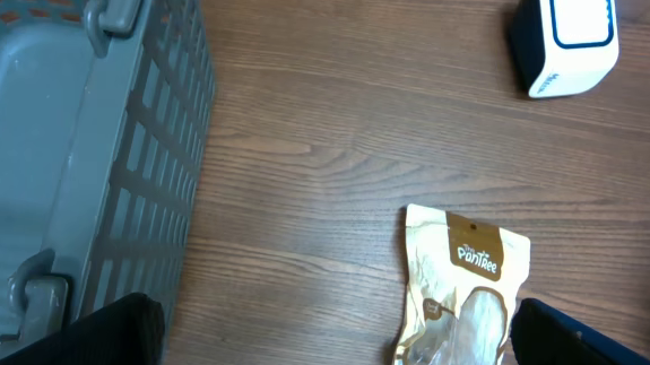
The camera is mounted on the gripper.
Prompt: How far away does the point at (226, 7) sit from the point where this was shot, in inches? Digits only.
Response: 17.4

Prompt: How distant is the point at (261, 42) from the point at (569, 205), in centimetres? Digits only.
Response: 41.4

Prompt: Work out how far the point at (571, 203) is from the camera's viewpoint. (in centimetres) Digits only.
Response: 42.6

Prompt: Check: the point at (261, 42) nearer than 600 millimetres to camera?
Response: yes

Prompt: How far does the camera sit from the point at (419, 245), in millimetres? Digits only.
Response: 371

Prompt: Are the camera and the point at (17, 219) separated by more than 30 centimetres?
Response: yes

